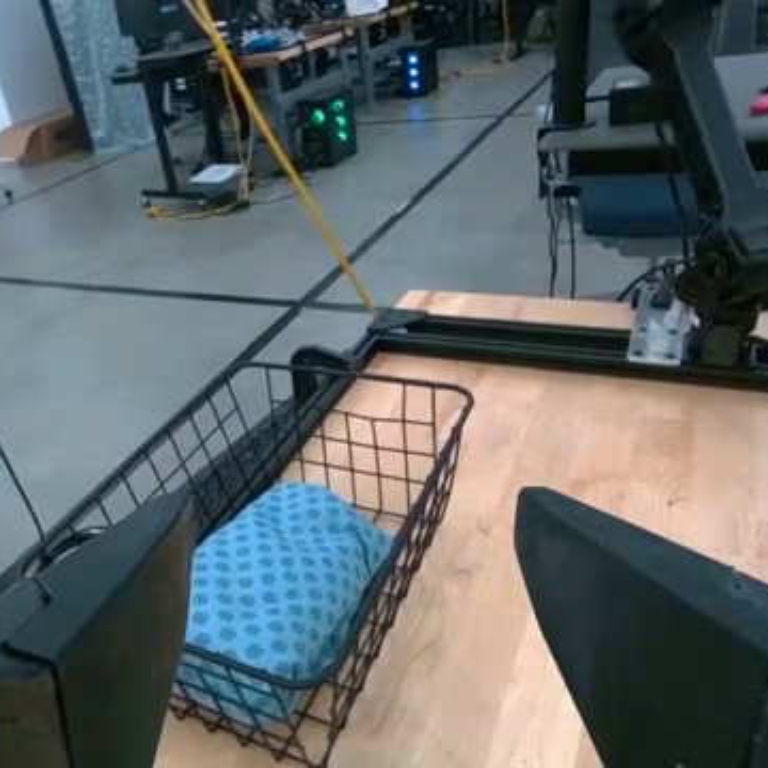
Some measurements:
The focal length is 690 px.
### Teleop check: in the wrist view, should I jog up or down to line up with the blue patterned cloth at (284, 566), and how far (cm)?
21.8 cm down

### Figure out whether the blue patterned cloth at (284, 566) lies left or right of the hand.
left

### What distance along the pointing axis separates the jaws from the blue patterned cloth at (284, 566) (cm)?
30.6 cm

